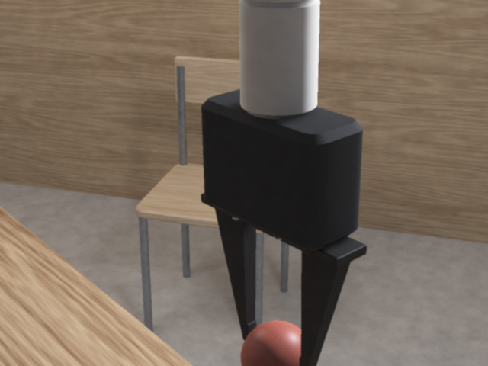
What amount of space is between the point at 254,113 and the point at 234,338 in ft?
7.467

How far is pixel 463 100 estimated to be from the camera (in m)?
3.041

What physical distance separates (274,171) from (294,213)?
2.4 centimetres

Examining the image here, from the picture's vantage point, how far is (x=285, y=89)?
15.45 inches

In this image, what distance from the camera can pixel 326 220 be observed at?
397mm

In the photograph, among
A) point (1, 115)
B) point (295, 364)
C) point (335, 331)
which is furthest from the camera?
point (1, 115)

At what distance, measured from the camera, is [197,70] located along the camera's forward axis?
2.649 meters

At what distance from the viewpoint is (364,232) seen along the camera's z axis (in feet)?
10.926

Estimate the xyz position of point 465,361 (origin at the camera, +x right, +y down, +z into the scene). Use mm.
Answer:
(706, 570, 2501)

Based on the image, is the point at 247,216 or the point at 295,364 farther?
the point at 295,364

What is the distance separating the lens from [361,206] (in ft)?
10.927

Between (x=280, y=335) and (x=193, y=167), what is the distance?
2325mm

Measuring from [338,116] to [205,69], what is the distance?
226.8 centimetres

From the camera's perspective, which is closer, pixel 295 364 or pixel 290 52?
pixel 290 52

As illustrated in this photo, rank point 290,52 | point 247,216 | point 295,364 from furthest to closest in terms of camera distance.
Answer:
1. point 295,364
2. point 247,216
3. point 290,52

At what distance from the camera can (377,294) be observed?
287.0 centimetres

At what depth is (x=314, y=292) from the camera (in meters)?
0.429

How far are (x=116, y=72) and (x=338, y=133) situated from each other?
310.8 cm

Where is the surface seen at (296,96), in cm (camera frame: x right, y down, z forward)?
(2.6, -4.4, 39.5)

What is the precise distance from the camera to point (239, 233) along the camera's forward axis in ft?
1.531

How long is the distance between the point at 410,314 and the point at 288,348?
7.822ft

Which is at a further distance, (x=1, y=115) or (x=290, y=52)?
(x=1, y=115)

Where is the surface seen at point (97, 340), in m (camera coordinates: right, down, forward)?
(-0.203, 0.219, 1.088)
